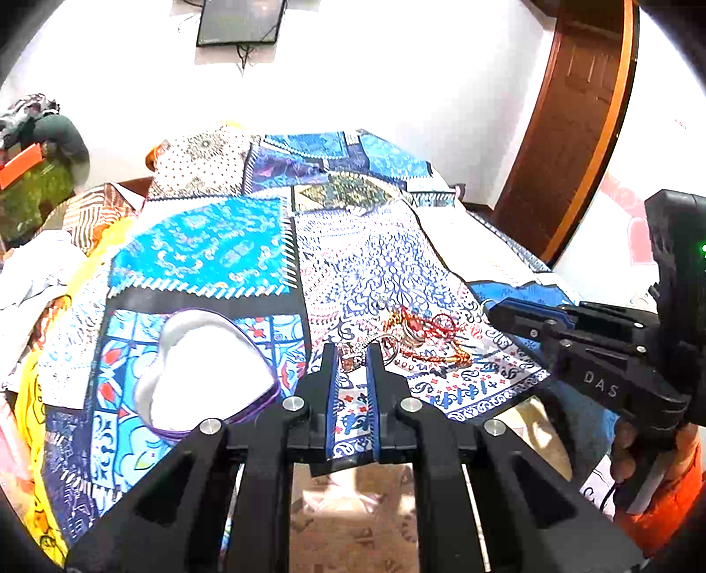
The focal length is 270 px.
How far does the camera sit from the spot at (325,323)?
about 220 mm
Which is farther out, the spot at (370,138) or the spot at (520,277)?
the spot at (370,138)
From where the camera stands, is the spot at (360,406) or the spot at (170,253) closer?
the spot at (360,406)
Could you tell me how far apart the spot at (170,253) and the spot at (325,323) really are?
about 193 mm
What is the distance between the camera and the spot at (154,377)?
about 141 mm
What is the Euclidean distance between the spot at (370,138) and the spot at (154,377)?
about 863 mm
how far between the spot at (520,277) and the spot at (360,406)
about 290 mm
